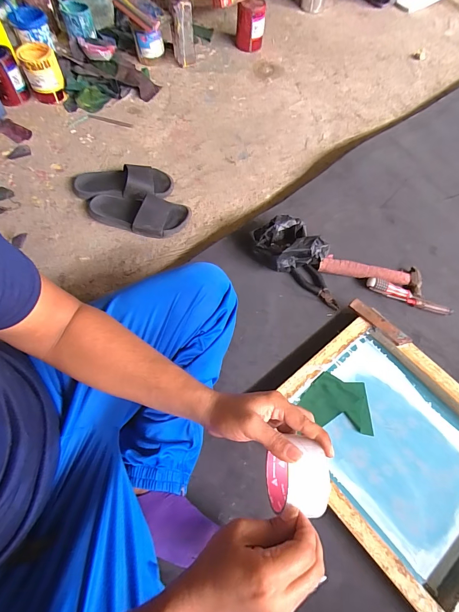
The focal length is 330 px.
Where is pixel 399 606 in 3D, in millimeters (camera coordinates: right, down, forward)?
(281, 497, 540)

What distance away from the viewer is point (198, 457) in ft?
2.097

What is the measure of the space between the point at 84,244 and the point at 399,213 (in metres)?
0.853

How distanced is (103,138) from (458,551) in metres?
1.298

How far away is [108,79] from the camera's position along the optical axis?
1.018 metres

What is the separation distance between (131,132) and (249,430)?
1006 millimetres

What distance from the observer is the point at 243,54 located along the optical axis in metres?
1.210

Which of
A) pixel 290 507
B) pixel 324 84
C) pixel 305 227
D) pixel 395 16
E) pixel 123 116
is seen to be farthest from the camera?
pixel 395 16

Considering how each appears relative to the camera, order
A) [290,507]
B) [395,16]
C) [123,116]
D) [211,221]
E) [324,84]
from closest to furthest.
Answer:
[290,507] → [211,221] → [123,116] → [324,84] → [395,16]

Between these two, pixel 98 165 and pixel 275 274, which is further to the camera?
pixel 98 165

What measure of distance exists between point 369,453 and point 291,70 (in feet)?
4.190

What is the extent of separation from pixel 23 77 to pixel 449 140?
1311 millimetres

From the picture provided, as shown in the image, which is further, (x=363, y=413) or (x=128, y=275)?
(x=128, y=275)

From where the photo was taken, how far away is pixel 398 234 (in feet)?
2.866

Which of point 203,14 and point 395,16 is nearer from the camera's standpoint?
point 203,14

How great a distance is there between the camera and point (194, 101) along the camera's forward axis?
1.102 metres

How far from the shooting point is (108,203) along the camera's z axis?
876 millimetres

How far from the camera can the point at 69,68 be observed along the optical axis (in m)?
1.011

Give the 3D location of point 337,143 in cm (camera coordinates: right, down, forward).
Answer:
(35.6, -53.7, 107.7)

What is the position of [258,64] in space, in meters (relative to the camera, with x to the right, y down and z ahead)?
(0.105, -0.879, 1.189)

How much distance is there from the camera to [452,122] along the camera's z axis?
1072 mm

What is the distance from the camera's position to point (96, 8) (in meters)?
1.104

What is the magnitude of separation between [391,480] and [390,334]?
0.294 meters
